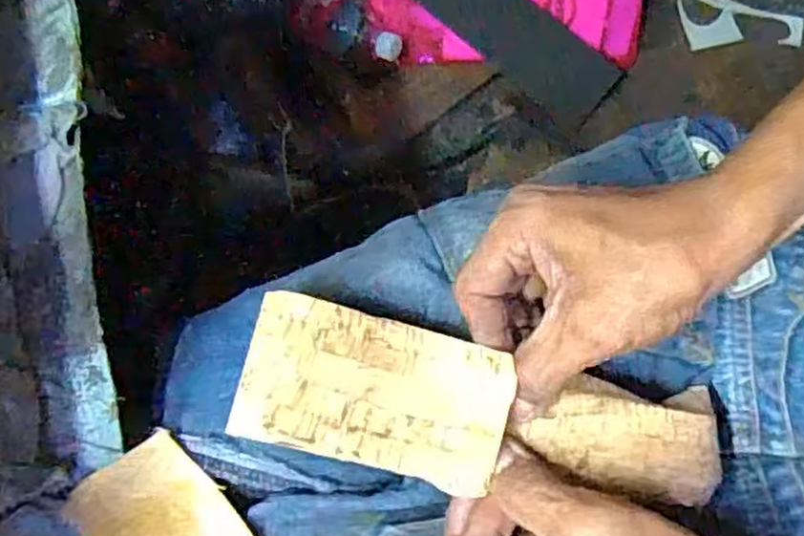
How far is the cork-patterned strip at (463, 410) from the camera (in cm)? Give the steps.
Edges: (241, 367), (721, 479)
Physical size: about 21.2 cm
Size in the image = sqrt((721 - 241)^2 + (479 - 367)^2) = 493 px
Focal length: about 740 px
Distance from the camera = focal length * physical size / size in the image = 740 * 21.2 / 493 = 31.8 cm
